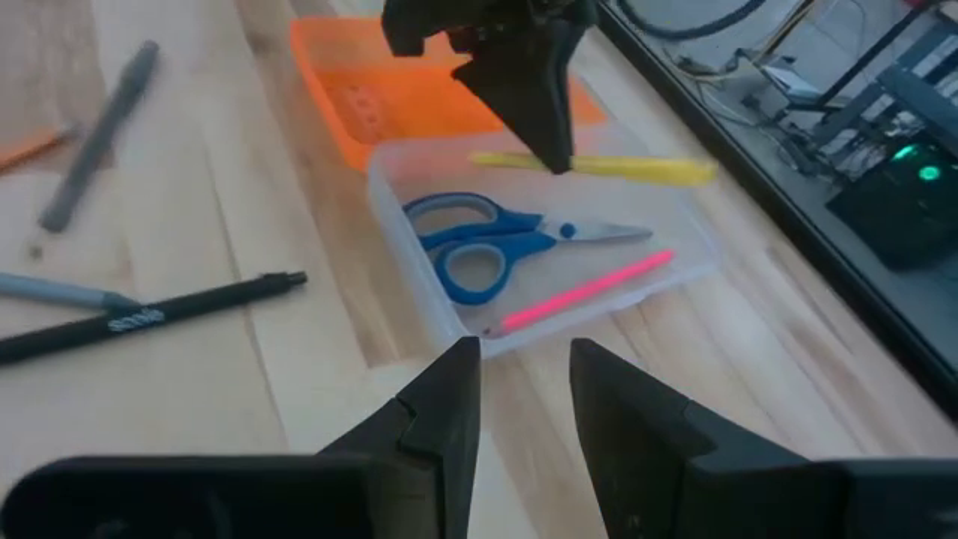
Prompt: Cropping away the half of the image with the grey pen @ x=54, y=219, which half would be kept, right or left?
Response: right

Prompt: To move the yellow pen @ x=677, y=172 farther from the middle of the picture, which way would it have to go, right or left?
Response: right

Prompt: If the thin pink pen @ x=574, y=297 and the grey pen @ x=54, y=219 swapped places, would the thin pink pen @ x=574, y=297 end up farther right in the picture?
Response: no

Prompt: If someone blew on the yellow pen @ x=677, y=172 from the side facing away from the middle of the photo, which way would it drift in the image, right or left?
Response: left

